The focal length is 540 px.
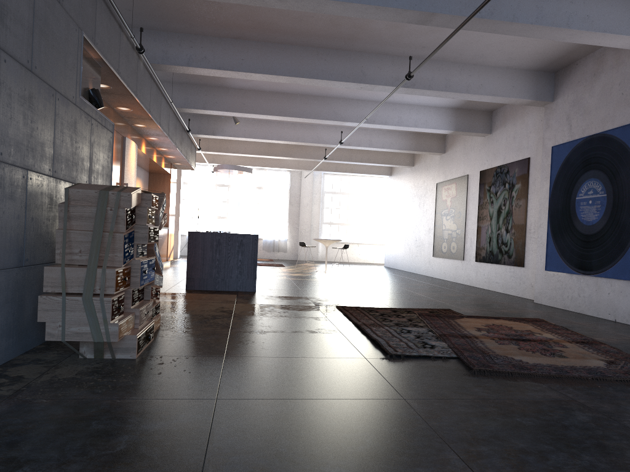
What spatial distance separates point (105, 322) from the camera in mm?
3700

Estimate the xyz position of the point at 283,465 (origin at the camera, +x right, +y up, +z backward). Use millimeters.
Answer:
(-224, -892, -2230)

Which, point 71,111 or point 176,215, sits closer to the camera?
point 71,111

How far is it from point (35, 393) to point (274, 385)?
1.34 metres

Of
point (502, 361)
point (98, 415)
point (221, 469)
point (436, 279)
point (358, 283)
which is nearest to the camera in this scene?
point (221, 469)

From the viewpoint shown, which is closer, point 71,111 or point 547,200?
point 71,111

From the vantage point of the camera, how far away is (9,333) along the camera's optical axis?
12.2ft

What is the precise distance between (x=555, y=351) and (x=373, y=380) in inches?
81.3

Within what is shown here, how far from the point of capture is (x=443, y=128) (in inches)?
473

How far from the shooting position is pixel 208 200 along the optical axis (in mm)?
22312

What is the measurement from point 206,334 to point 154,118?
502cm

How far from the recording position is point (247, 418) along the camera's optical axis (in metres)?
2.78

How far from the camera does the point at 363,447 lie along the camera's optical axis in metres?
2.47

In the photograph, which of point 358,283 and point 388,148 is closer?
point 358,283

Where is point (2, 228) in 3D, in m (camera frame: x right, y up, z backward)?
(-2.18, 0.13, -3.53)

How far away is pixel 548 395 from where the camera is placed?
3.50m

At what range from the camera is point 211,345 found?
4.58 metres

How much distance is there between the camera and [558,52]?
27.4ft

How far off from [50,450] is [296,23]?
22.2ft

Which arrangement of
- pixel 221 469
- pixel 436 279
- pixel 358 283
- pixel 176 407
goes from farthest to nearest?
pixel 436 279 > pixel 358 283 > pixel 176 407 > pixel 221 469

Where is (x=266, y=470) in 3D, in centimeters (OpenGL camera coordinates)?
(-28, -89, -218)

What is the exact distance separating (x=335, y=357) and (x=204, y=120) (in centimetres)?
1108

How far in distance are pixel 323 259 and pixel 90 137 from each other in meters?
18.1
